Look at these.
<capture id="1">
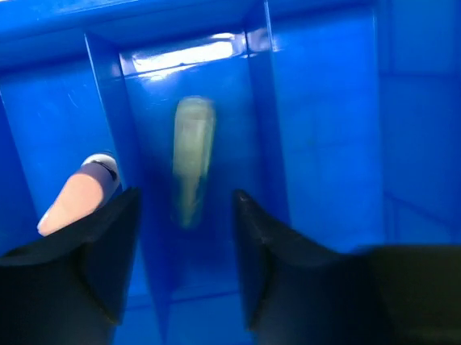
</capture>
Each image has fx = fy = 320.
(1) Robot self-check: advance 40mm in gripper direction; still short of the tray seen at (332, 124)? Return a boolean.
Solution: true
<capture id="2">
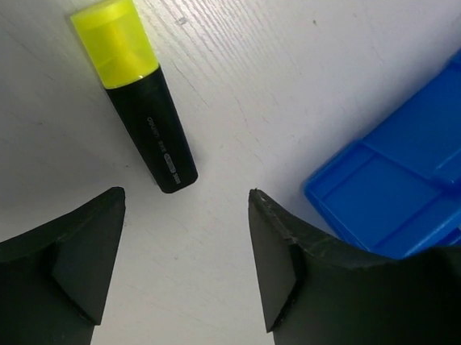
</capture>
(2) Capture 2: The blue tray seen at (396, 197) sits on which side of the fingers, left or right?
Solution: right
